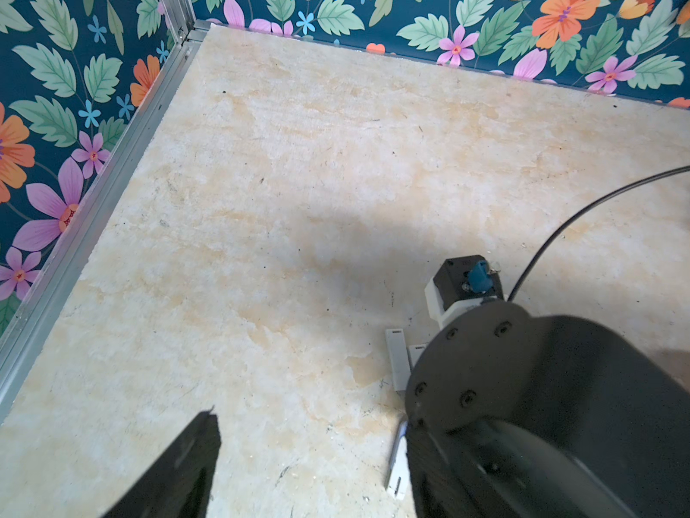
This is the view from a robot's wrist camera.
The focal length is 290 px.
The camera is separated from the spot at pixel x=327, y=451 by 261 mm.
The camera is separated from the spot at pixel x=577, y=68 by 486 mm.
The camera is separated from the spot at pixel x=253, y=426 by 260 mm.
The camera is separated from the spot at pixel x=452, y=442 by 97 mm.
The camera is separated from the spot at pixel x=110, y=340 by 269 mm.
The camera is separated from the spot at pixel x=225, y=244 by 322 mm.
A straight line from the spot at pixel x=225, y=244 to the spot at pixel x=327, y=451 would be 224 mm long.
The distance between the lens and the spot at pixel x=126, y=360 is 265 mm.
